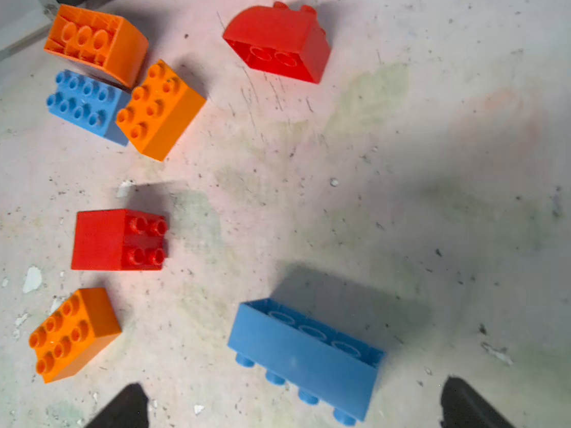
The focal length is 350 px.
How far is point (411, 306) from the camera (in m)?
0.157
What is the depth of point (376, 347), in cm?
16.0
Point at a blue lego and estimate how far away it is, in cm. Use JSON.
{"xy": [305, 354], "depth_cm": 14.0}
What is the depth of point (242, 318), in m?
0.153
